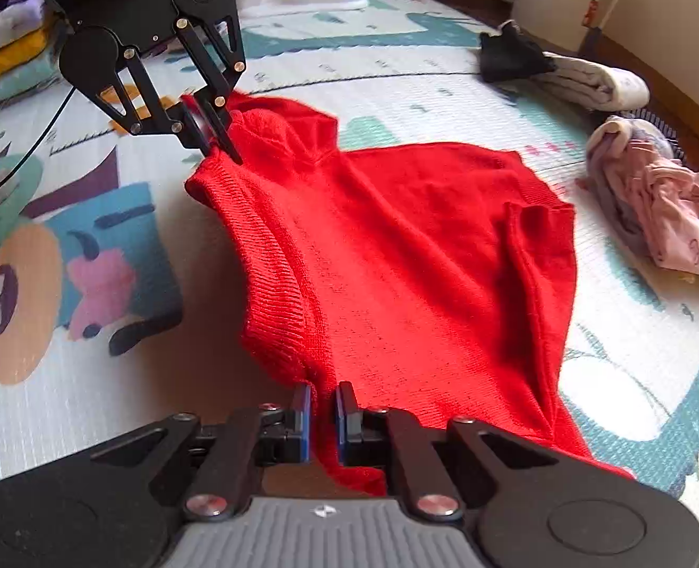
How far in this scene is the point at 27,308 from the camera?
9.41 inches

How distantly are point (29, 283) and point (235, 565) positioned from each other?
33.4 cm

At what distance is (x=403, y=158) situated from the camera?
1.252 feet

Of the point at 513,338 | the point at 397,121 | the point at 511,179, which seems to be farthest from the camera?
the point at 397,121

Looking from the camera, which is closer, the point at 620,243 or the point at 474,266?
the point at 474,266

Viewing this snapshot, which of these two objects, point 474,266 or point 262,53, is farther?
point 262,53

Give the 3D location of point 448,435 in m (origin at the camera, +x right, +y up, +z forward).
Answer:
(0.023, -0.034, 0.083)

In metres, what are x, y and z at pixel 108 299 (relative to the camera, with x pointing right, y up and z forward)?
(-0.181, -0.010, 0.257)

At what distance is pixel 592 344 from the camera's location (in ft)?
0.948

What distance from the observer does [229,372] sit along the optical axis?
0.784ft

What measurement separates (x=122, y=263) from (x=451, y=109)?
449mm

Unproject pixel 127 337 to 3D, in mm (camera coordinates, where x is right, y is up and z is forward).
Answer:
(-154, -37, 241)

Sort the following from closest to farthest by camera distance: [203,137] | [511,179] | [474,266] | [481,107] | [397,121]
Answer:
1. [203,137]
2. [474,266]
3. [511,179]
4. [397,121]
5. [481,107]

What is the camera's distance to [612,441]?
23.7cm

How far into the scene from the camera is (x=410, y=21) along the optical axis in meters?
0.771

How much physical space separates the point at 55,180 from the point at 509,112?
0.614m

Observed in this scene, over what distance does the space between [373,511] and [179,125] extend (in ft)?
0.921

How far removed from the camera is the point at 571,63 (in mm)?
529

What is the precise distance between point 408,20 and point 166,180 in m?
0.753

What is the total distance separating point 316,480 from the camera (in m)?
0.204

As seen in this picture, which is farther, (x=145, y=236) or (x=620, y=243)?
(x=620, y=243)

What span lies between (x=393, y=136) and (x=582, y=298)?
26.6 cm

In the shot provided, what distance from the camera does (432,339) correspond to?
231 millimetres
